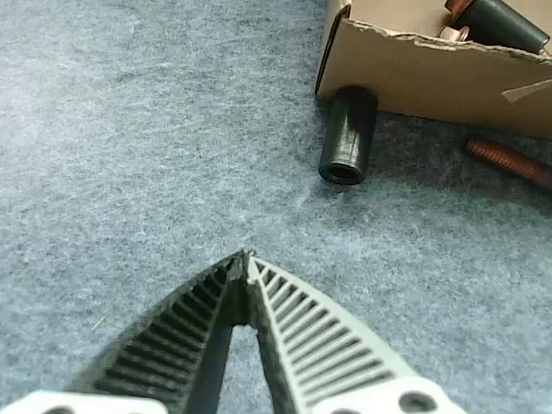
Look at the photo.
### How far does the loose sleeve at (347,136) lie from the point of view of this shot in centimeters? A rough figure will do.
17cm

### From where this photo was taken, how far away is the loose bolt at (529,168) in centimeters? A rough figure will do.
18cm

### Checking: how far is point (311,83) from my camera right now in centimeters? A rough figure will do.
19cm

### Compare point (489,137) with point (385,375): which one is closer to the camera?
Point (385,375)

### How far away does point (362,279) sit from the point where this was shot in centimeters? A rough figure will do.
17cm

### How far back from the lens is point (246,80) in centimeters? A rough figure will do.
19cm

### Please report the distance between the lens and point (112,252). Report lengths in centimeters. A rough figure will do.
16cm

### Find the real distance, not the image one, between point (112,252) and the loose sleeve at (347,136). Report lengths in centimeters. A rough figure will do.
9cm

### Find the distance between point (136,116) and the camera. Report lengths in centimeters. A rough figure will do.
18cm

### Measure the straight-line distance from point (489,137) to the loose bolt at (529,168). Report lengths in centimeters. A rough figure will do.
2cm

